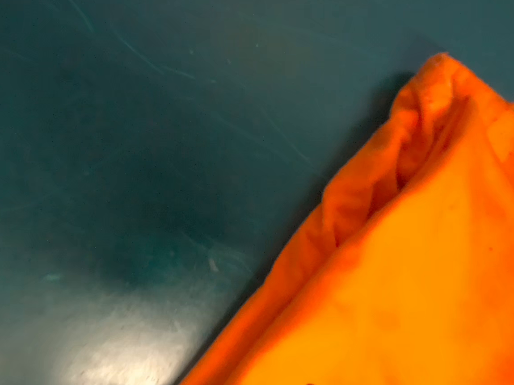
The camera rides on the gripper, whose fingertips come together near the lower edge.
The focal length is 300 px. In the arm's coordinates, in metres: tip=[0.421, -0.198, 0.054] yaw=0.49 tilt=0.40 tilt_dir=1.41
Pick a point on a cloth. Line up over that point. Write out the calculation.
Cloth: at (436, 303)
Where the gripper would land: (209, 312)
Offset right in the image ≈ 0.114 m
Offset up in the image ≈ -0.004 m
Image right, in the arm's axes = (cos(yaw), sin(yaw)) = (cos(0.49), sin(0.49)) = (0.882, 0.471)
Image up, in the arm's axes = (-sin(yaw), cos(yaw)) = (-0.471, 0.882)
Move = offset right * image right + offset up * image up = 0.114 * (0.882, 0.471) + (-0.004) * (-0.471, 0.882) = (0.102, 0.050) m
New position = tip + move = (0.421, -0.198) + (0.102, 0.050) = (0.523, -0.148) m
Length of the move = sqrt(0.102^2 + 0.050^2) = 0.114 m
Lined up already (within 0.02 m)? 0.114 >= 0.02, so no
